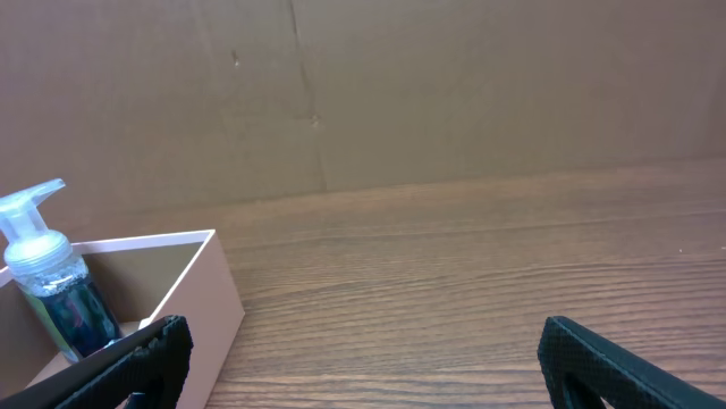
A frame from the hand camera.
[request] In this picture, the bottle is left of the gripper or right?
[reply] Left.
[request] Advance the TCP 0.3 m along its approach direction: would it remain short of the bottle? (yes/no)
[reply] No.
